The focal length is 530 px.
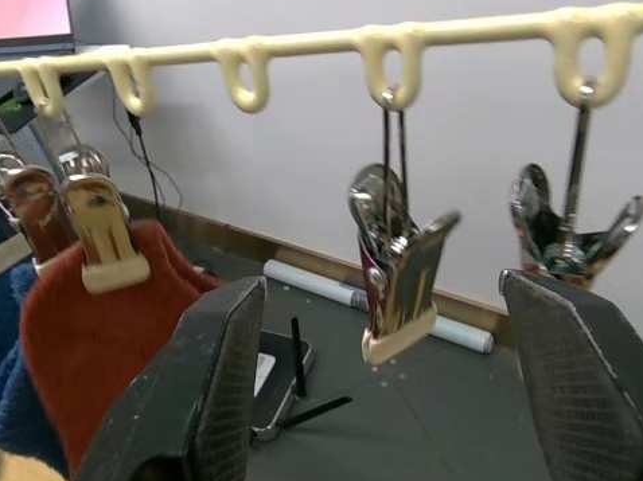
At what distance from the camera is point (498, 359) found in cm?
114.3

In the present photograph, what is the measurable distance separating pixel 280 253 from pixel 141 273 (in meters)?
1.200

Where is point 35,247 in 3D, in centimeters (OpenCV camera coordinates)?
(-10.8, 0.3, 20.1)

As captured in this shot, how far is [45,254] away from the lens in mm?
205

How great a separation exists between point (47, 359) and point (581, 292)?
0.195m

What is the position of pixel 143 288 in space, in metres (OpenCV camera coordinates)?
(-0.071, 0.019, 0.213)

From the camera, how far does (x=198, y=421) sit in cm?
6.4

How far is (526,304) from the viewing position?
97 millimetres

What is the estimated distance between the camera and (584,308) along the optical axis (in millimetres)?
78

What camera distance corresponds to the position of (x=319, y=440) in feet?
3.411

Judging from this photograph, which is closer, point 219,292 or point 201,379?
point 201,379

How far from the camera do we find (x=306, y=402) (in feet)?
3.636

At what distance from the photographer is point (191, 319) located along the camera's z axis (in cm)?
8.3

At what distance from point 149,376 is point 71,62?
5.73 inches

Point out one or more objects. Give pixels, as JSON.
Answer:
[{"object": "free metal clip", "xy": [396, 266]}]

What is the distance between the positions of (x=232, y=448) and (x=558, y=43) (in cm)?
11.8

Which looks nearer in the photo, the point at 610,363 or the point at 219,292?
the point at 610,363
